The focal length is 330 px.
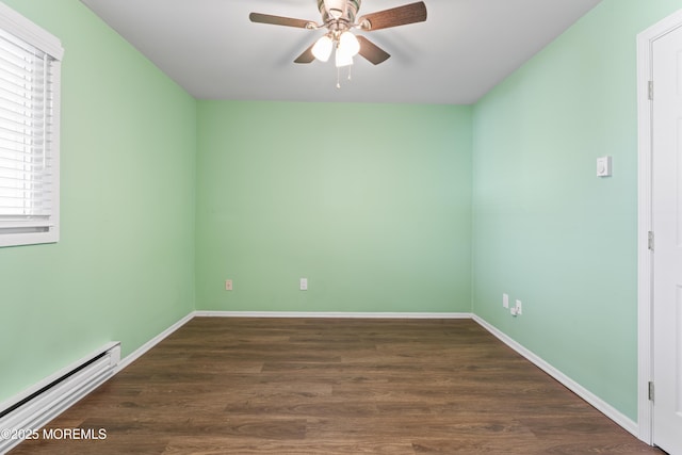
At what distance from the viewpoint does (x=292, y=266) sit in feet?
12.0

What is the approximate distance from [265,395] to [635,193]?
234cm

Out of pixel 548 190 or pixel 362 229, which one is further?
pixel 362 229

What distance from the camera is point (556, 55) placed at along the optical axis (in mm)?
2316

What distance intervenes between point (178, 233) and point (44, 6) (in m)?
1.98

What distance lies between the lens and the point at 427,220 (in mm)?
3709

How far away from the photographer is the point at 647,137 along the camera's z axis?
1628mm

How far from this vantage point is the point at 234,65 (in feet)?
9.04

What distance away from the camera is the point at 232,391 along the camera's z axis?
2.08 meters

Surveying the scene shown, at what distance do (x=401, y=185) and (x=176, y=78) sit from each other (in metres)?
2.45

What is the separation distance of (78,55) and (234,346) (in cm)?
230

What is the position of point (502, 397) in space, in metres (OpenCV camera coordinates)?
(0.99, 1.04, 2.03)

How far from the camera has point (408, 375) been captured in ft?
7.61

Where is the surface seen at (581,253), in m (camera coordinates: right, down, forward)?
(1.52, 0.16, 2.10)

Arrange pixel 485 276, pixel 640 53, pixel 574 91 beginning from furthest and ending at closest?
1. pixel 485 276
2. pixel 574 91
3. pixel 640 53

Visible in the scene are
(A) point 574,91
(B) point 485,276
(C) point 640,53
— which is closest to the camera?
(C) point 640,53

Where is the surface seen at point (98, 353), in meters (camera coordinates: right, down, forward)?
(-1.52, 0.79, 2.09)

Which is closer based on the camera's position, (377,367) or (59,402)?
(59,402)

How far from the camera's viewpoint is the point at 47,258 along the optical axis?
1.78 meters

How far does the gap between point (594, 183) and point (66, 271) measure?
314 centimetres

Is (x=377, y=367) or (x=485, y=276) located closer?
(x=377, y=367)

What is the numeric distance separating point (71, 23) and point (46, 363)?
1.92 m

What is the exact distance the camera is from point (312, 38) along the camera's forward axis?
2.38 meters
